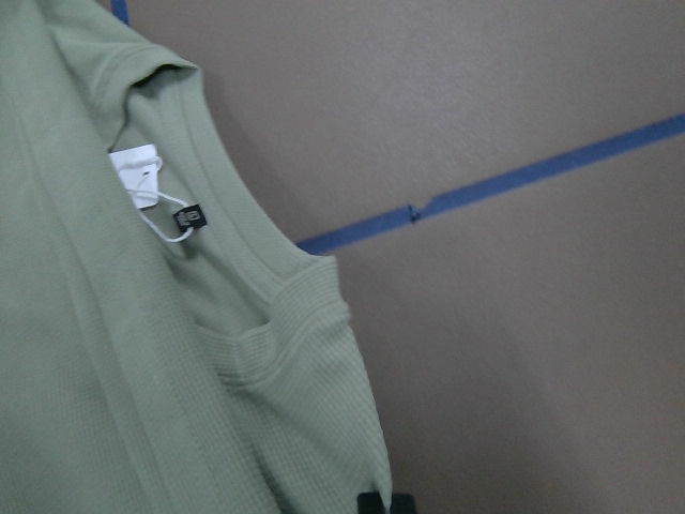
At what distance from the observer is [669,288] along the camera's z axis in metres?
0.220

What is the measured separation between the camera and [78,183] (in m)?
0.253

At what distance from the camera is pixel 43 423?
23.0 centimetres

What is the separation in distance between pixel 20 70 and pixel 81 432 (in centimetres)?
21.7

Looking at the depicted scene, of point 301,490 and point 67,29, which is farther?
point 67,29

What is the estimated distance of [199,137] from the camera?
27.0 cm

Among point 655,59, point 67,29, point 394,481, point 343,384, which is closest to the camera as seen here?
point 343,384

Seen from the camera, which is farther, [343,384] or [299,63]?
[299,63]

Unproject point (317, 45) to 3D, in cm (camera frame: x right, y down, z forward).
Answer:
(-1.6, -12.3, 29.1)

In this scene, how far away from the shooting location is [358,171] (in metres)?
0.259

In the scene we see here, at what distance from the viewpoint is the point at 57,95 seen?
11.05 inches

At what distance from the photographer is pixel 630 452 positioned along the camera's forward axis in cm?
20.1

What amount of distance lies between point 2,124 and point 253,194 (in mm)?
161

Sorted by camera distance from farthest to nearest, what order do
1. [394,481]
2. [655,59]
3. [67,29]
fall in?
[67,29]
[655,59]
[394,481]

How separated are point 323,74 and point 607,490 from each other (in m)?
0.245

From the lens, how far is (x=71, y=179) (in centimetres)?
25.4

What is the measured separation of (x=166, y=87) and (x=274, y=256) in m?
0.136

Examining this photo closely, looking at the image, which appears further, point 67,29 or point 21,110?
point 67,29

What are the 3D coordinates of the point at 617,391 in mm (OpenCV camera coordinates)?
(116, 58, 210)

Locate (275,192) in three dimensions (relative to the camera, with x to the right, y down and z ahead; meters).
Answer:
(-0.036, -0.033, 0.260)

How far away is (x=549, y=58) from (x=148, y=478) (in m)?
0.283

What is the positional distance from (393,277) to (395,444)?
7.5 centimetres

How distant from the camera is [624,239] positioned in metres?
0.230
